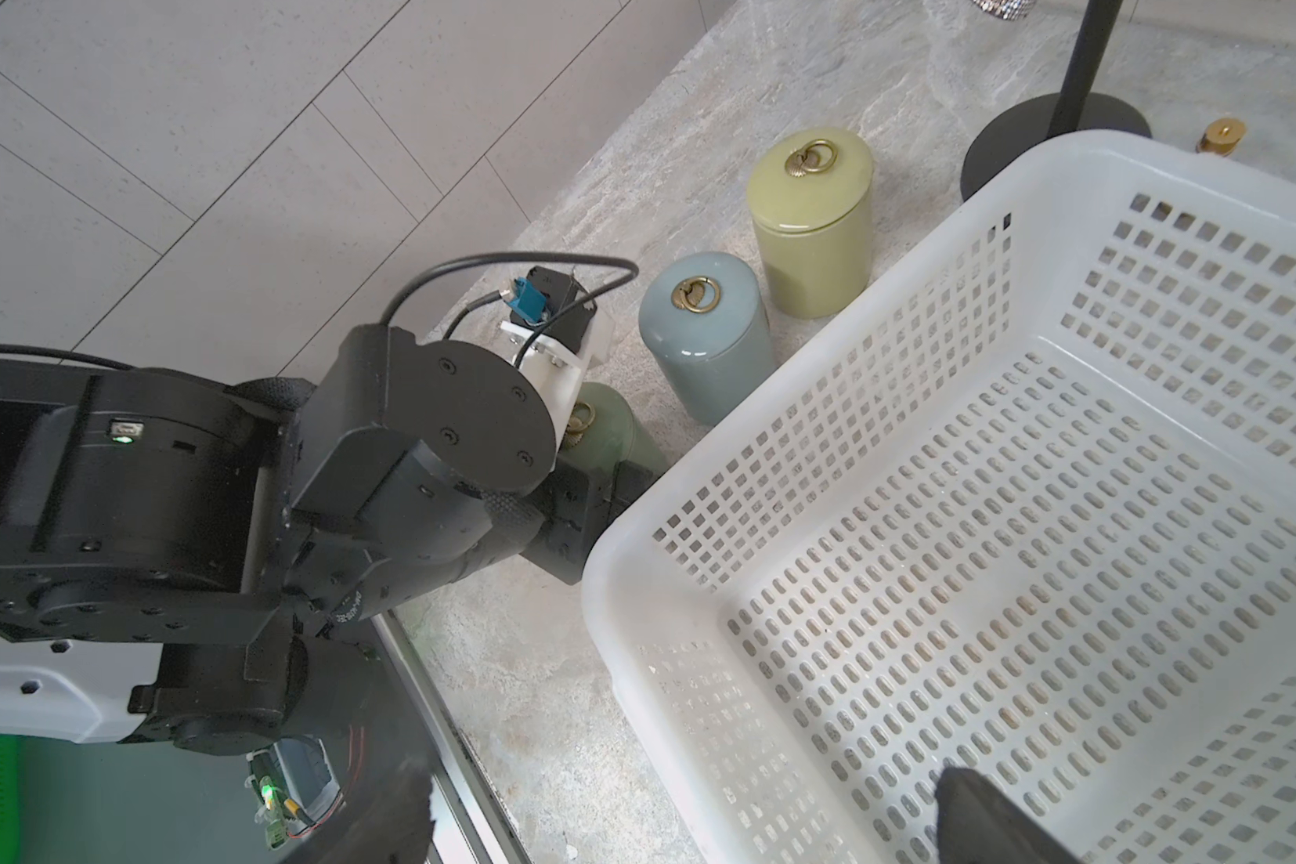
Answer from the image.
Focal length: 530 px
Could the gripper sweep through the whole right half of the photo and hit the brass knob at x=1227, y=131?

Yes

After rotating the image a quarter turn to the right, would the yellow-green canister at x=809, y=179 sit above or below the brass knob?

Above

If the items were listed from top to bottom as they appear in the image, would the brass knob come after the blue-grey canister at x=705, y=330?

No

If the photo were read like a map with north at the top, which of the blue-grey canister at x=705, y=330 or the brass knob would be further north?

The brass knob

